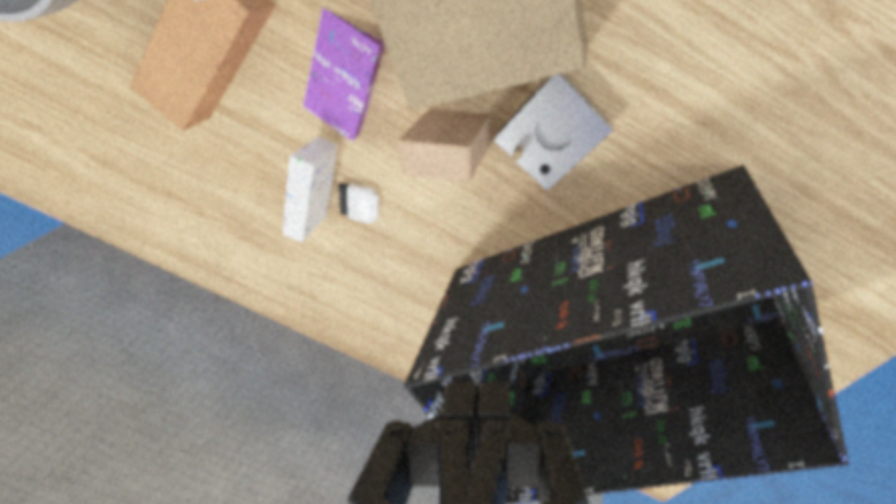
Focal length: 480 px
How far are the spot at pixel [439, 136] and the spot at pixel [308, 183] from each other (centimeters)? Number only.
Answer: 13
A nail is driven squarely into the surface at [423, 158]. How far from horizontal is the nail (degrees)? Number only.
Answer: 90
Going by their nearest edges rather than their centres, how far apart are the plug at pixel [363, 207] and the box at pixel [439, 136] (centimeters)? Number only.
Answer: 7
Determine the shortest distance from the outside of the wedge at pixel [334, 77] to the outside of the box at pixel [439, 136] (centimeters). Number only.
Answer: 5
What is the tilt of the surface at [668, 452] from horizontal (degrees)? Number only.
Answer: 90
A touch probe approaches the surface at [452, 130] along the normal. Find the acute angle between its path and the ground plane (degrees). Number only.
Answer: 0
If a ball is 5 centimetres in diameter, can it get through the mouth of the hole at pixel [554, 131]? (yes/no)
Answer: no
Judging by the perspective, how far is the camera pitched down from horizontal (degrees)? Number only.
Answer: 54
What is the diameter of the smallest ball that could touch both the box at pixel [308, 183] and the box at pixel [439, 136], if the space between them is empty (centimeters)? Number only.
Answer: 8
